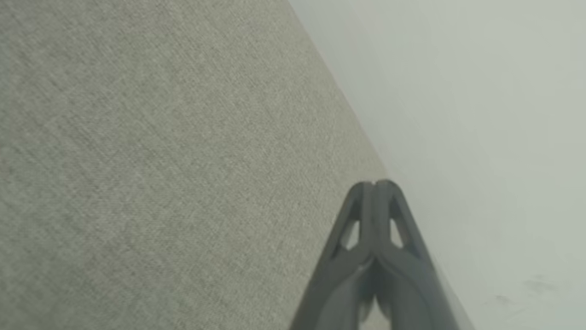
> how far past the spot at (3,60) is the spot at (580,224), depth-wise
0.510 m.
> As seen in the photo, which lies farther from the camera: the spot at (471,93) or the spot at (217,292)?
The spot at (471,93).
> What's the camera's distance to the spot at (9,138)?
0.162 m.
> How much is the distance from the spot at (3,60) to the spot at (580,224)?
0.820 m.
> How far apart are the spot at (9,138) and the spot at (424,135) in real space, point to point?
0.597 m.
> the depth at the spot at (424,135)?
0.670 m.
